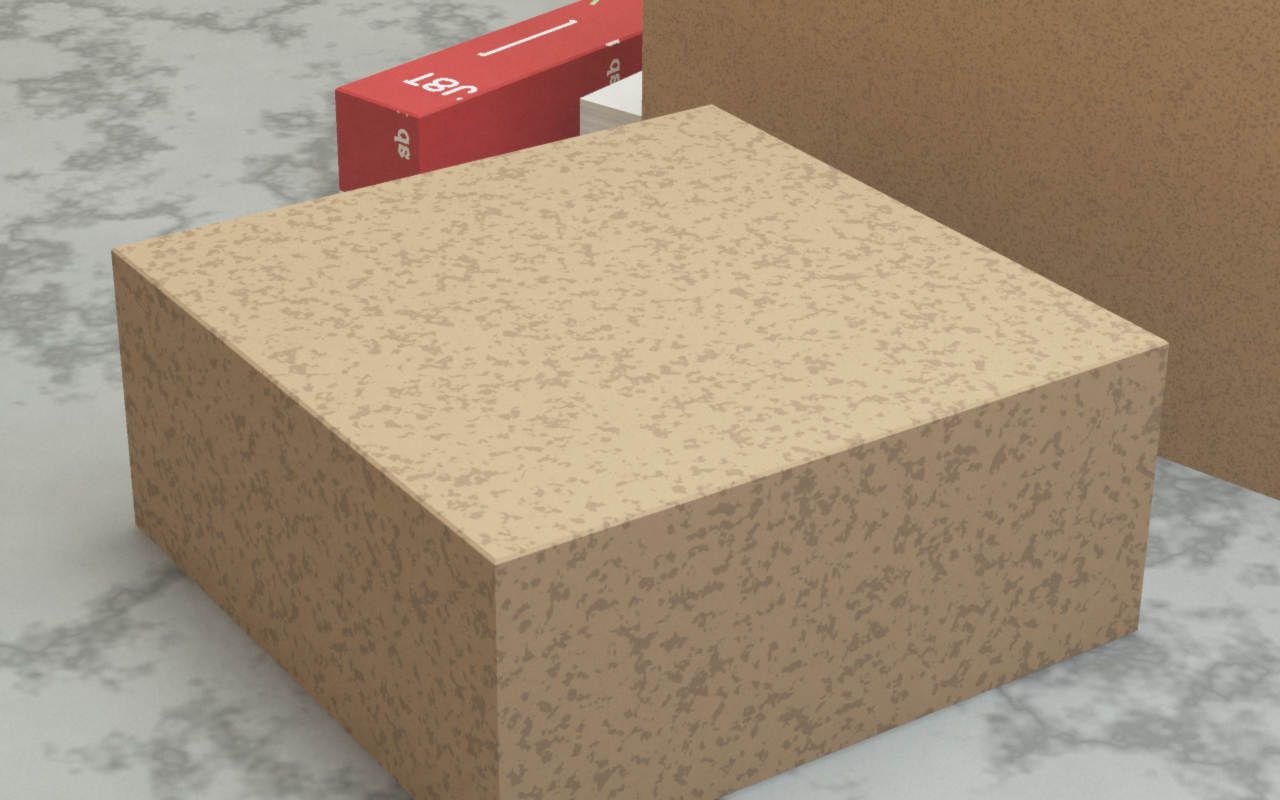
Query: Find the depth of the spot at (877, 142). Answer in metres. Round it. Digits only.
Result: 0.80
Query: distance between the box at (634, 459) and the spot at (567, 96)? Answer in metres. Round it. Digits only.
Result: 0.37
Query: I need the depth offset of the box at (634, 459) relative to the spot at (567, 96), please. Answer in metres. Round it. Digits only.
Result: -0.35
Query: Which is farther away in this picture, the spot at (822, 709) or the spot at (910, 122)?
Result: spot at (910, 122)
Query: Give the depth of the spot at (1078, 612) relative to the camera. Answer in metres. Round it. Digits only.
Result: 0.67
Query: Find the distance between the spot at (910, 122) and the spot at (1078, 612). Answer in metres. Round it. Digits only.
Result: 0.18
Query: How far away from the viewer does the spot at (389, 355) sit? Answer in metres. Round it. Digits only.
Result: 0.64
